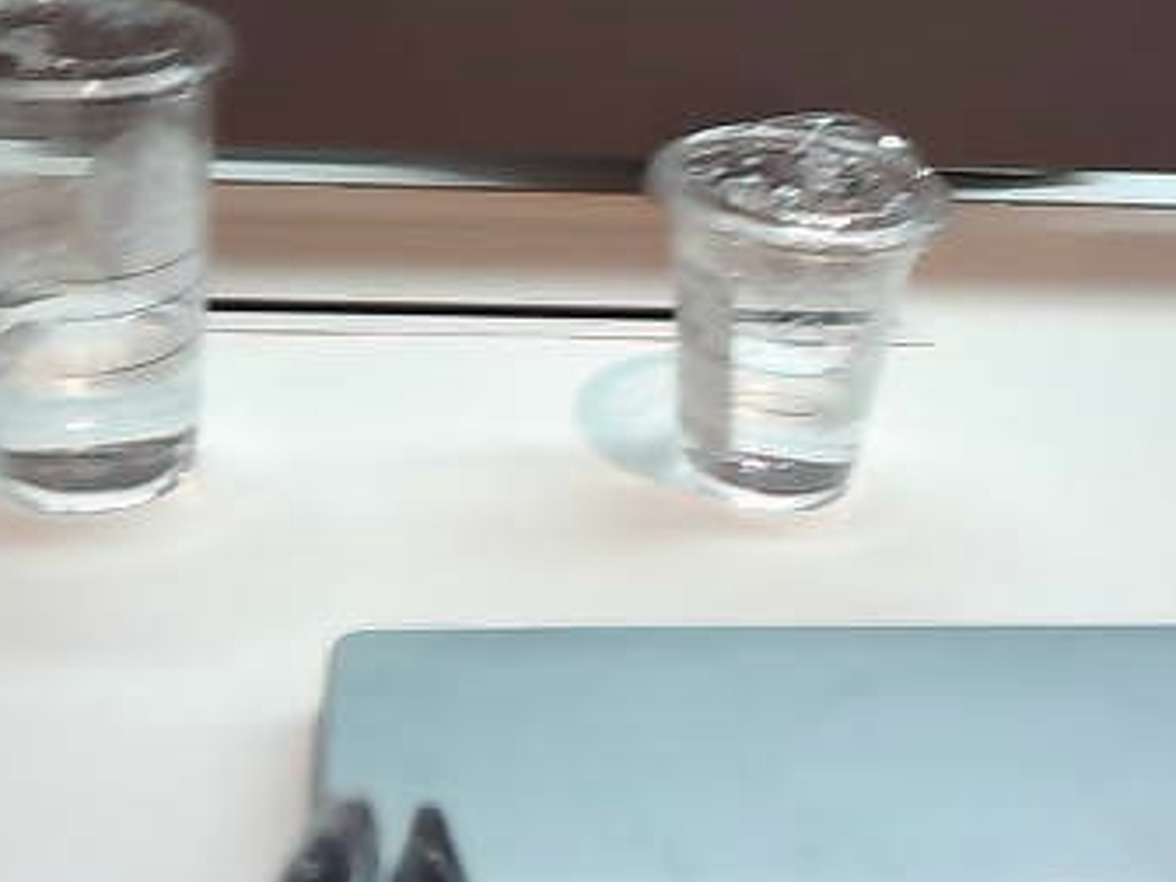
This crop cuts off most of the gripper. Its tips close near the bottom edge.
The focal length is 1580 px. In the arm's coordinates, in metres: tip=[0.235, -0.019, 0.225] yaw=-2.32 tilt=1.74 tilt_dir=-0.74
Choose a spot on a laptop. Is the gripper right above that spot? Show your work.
Laptop: pixel (866, 817)
Spot straight below the gripper: below the image
Gap right in the image ≈ 0.088 m
Gap up in the image ≈ 0.227 m
Image right, in the arm's axes = (cos(yaw), sin(yaw)) = (cos(-2.32), sin(-2.32)) = (-0.681, -0.732)
Image up, in the arm's axes = (-sin(yaw), cos(yaw)) = (0.732, -0.681)
Move = gap right * image right + gap up * image up = 0.088 * (-0.681, -0.732) + 0.227 * (0.732, -0.681) = (0.106, -0.219) m
New position = tip + move = (0.235, -0.019) + (0.106, -0.219) = (0.341, -0.238) m
Length of the move = sqrt(0.106^2 + (-0.219)^2) = 0.243 m
Lined up (within 0.02 m)? 0.243 >= 0.02, so no
